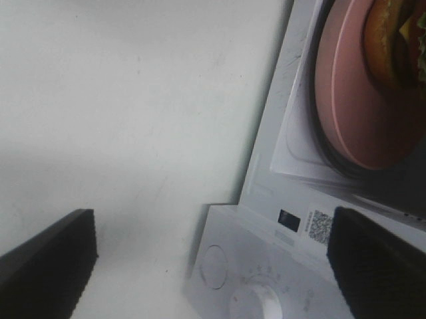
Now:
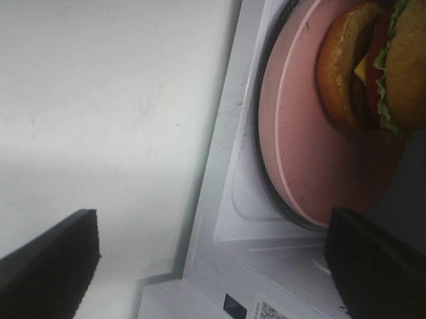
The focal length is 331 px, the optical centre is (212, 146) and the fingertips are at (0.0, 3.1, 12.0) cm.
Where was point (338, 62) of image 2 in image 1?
[385, 23]
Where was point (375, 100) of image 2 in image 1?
[415, 55]
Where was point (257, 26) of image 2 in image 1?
out of view
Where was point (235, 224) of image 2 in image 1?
[287, 161]
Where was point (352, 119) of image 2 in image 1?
[393, 77]
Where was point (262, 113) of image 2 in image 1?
[320, 62]
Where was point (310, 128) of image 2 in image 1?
[354, 86]
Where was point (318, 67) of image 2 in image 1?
[366, 29]
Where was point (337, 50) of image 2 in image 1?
[385, 13]
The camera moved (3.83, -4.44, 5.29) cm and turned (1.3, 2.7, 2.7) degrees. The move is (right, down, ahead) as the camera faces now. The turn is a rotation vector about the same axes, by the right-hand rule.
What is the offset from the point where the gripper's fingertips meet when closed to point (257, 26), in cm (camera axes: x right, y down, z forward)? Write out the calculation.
In image 1: out of view, so can't triangulate
Depth by eye ~ 24.8 cm
Right of the camera = (x - centre x) * depth / focal length = (257 - 212) * 24.8 / 331 = 3.4 cm
Down from the camera = (y - centre y) * depth / focal length = (26 - 146) * 24.8 / 331 = -9.0 cm
From the fingertips = (right, down, depth) - fingertips = (3.4, -9.0, 24.8) - (0.0, 3.1, 12.0) = (3.4, -12.1, 12.8) cm
Between the fingers? no
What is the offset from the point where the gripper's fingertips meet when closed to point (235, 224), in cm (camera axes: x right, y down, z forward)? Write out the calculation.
In image 1: (287, 161)
Lens distortion: small
Without the rotation = (287, 161) rotated by (-1.3, -2.7, -2.7) degrees = (272, 165)
Parallax in y = 165 - 224 = -59 px
Pixels from centre = 165 - 146 = 19 px
Depth = (focal length * move down - pixels from centre * move ahead) / parallax = (331 * (-4.44) - 19 * 5.29) / (-59) = (-1469.64 - 100.51) / (-59) = -1570.15 / (-59) = 26.6 cm
Right of the camera = (x - centre x) * depth / focal length = (235 - 212) * 26.6 / 331 = 1.8 cm
Down from the camera = (y - centre y) * depth / focal length = (224 - 146) * 26.6 / 331 = 6.3 cm
From the fingertips = (right, down, depth) - fingertips = (1.8, 6.3, 26.6) - (0.0, 3.1, 12.0) = (1.8, 3.2, 14.6) cm
Between the fingers? no
